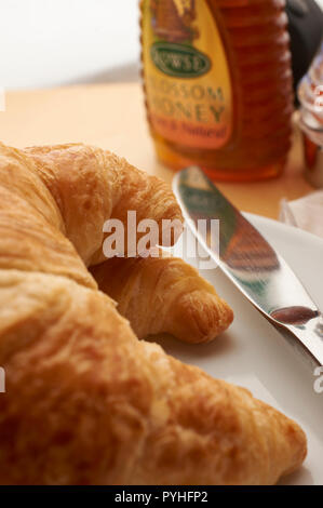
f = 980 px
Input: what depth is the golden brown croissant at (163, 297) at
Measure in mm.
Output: 401 mm.
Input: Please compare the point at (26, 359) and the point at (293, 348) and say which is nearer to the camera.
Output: The point at (26, 359).
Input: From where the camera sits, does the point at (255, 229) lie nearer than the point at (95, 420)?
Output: No.
